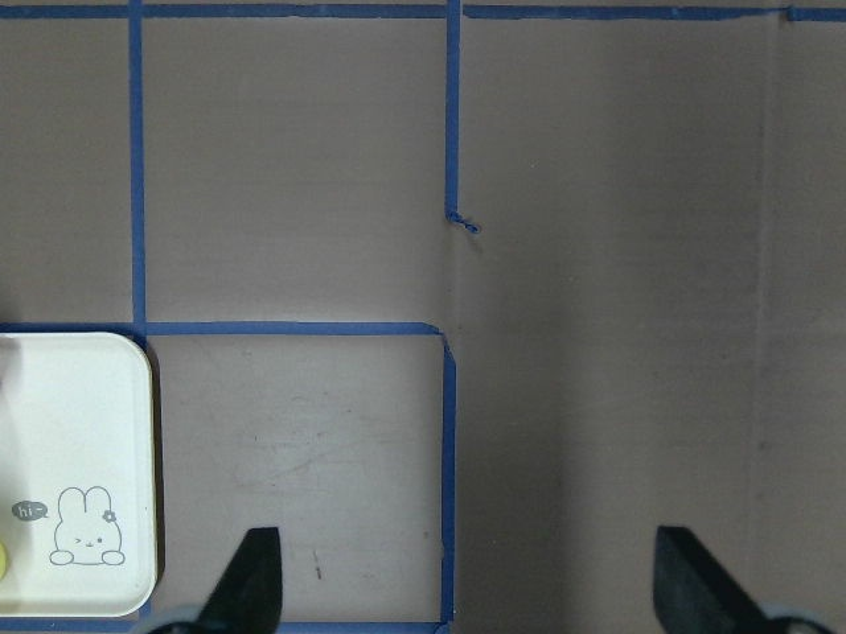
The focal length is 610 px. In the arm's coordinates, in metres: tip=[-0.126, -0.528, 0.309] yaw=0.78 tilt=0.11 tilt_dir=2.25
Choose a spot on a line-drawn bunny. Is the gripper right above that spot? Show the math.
Line-drawn bunny: pixel (86, 531)
Where the gripper would land: (442, 390)
Gap right in the image: about -0.282 m
Gap up in the image: about -0.105 m
Image right, in the arm's axes = (cos(yaw), sin(yaw)) = (cos(0.78), sin(0.78)) = (0.711, 0.703)
Image up, in the arm's axes = (-sin(yaw), cos(yaw)) = (-0.703, 0.711)
Move = gap right * image right + gap up * image up = -0.282 * (0.711, 0.703) + (-0.105) * (-0.703, 0.711) = (-0.127, -0.273) m
Target = tip + move = (-0.126, -0.528) + (-0.127, -0.273) = (-0.253, -0.801) m
Length of the move = sqrt((-0.127)^2 + (-0.273)^2) = 0.301 m
Lined up (within 0.02 m)? 0.301 >= 0.02, so no
